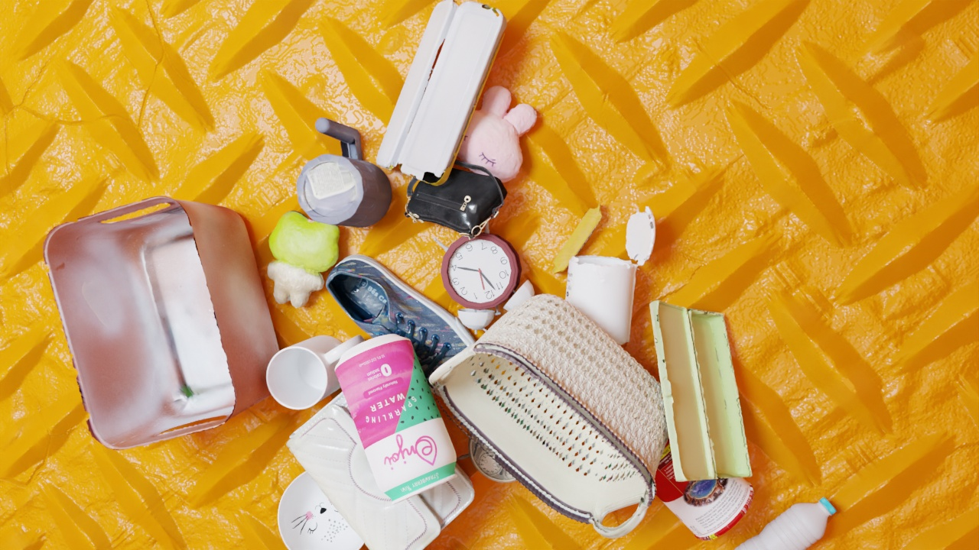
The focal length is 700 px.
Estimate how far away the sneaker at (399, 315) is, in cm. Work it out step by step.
Opposite edges: (335, 265), (458, 353)
Real size across the line of sight ≈ 18.0 cm
Apparent size = sqrt((458 - 335)^2 + (353 - 265)^2) = 151 px
Depth = focal length * real size / apparent size = 700 * 18.0 / 151 = 83.4 cm
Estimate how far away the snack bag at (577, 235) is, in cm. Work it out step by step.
Opposite edges: (600, 206), (553, 273)
Real size across the line of sight ≈ 9.7 cm
Apparent size = sqrt((600 - 553)^2 + (273 - 206)^2) = 82 px
Depth = focal length * real size / apparent size = 700 * 9.7 / 82 = 82.8 cm
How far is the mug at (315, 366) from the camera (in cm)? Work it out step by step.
Opposite edges: (266, 379), (364, 340)
Real size across the line of sight ≈ 12.7 cm
Apparent size = sqrt((364 - 266)^2 + (379 - 340)^2) = 105 px
Depth = focal length * real size / apparent size = 700 * 12.7 / 105 = 84.7 cm
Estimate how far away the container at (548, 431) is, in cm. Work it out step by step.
Opposite edges: (465, 348), (639, 522)
Real size across the line of sight ≈ 26.3 cm
Apparent size = sqrt((639 - 465)^2 + (522 - 348)^2) = 246 px
Depth = focal length * real size / apparent size = 700 * 26.3 / 246 = 74.8 cm
